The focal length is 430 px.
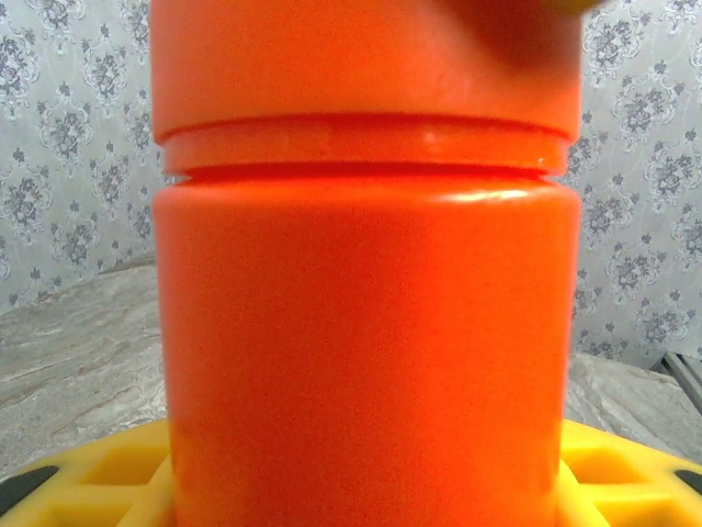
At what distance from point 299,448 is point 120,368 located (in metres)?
0.393

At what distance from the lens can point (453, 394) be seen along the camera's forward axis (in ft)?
0.153

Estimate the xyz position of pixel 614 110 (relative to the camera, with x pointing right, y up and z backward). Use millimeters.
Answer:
(311, 185, -513)

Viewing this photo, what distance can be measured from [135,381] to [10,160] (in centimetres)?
25.8

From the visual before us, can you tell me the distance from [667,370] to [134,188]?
76.1 cm

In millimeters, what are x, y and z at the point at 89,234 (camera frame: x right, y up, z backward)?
(-333, 37, -532)

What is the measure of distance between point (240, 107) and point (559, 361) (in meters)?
0.049

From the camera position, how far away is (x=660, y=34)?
1.573ft

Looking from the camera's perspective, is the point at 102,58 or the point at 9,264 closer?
the point at 9,264

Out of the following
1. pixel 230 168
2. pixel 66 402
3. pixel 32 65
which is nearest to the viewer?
pixel 230 168

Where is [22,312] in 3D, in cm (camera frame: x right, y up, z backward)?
(-33.7, -4.9, -42.9)

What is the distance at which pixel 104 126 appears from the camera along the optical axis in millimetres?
517

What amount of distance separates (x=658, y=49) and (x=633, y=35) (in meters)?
0.032

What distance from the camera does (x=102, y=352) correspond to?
0.391m

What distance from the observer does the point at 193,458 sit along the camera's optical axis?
0.053m

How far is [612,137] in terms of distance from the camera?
0.521m

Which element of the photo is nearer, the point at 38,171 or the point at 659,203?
the point at 38,171

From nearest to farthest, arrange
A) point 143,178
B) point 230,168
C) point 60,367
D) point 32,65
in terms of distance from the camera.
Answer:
1. point 230,168
2. point 60,367
3. point 32,65
4. point 143,178

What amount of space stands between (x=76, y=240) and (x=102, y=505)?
0.557 meters

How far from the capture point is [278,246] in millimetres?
44

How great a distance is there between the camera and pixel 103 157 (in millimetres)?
525

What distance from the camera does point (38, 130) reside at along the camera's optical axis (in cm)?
44.0

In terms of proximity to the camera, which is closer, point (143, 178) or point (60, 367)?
point (60, 367)
